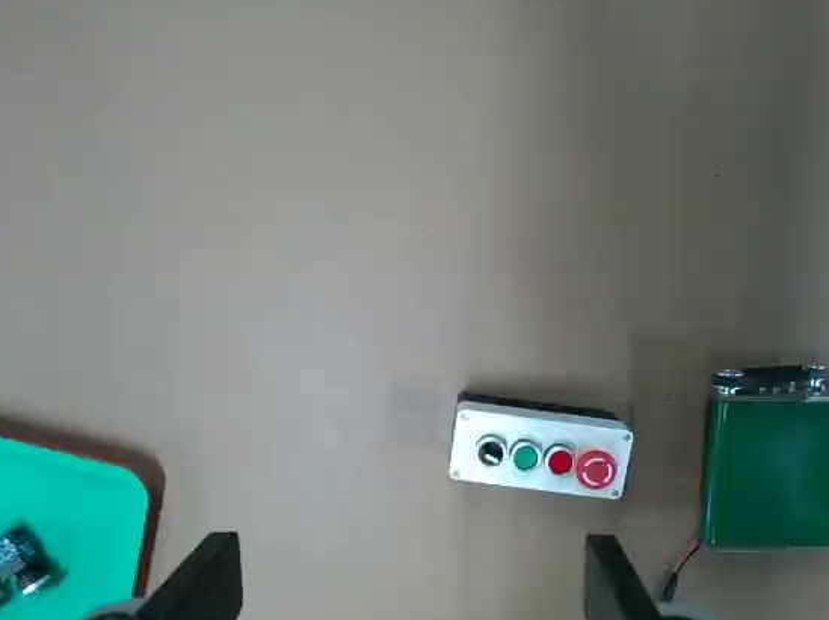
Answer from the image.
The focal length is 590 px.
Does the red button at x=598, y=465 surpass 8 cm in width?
No

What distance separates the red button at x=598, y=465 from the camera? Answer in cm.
54.8 cm

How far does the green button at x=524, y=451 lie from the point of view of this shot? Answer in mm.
554 mm

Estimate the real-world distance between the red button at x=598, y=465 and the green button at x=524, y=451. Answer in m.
0.070 m

